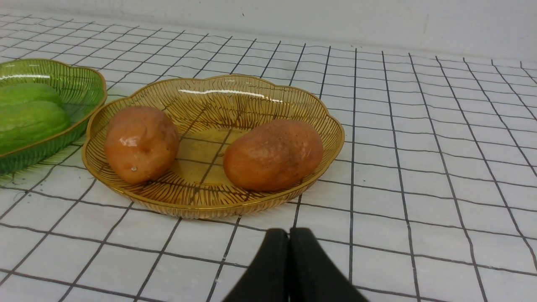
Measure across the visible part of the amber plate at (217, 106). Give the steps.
Actual span ≈ 24.4 cm
Edge pixels: (82, 155), (344, 138)
Apparent span = √((344 - 82)² + (155 - 138)²) = 263 px
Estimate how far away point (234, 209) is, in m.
0.307
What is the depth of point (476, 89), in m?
0.588
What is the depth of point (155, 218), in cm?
33.0
